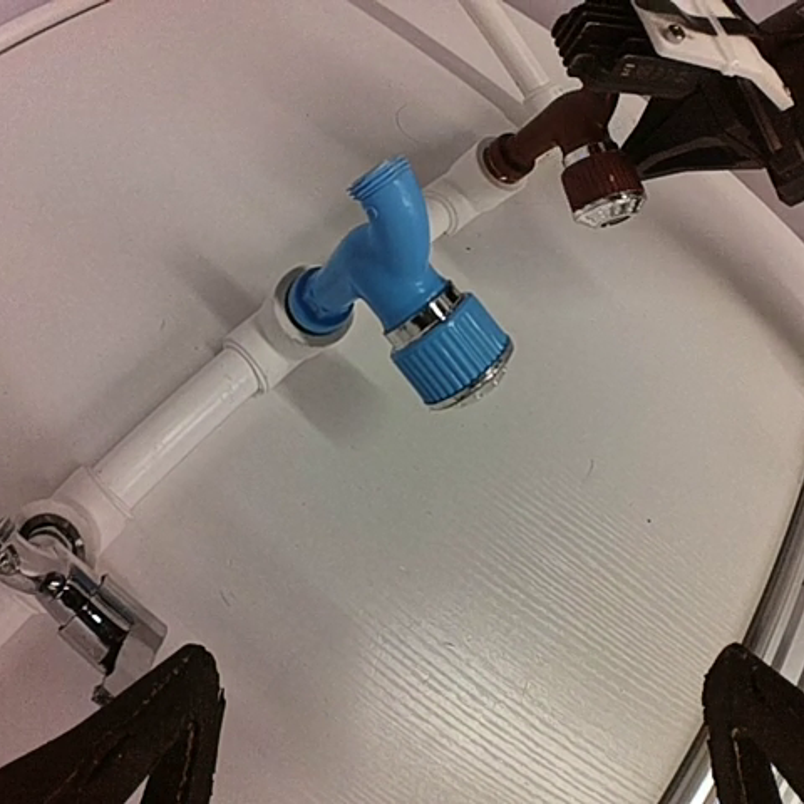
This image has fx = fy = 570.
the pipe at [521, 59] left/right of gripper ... right
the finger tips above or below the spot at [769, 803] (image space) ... above
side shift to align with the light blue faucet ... left by 6 millimeters
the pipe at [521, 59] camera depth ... 379 millimeters
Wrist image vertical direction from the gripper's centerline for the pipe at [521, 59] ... up
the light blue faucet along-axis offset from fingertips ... 115 millimeters
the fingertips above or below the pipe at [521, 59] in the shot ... below
